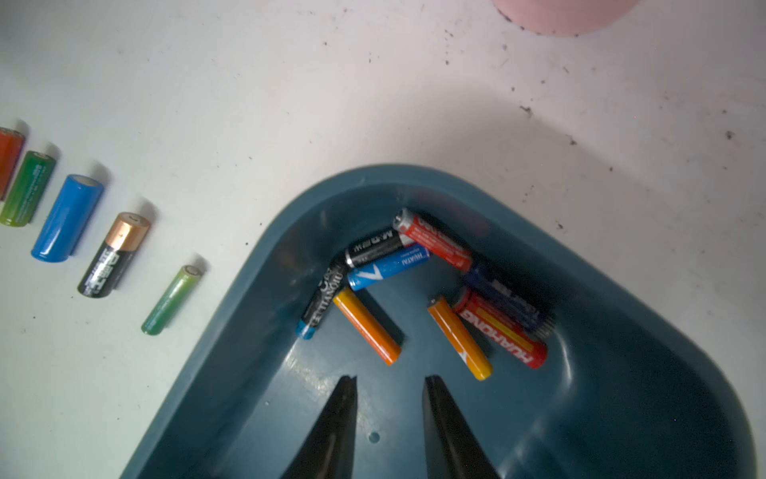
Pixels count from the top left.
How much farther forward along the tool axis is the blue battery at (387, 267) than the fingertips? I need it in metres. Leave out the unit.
0.052
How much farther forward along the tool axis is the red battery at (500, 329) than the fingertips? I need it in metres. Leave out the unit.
0.035
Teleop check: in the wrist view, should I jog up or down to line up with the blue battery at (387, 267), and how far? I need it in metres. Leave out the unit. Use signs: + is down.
-0.016
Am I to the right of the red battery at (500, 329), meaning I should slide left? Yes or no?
no
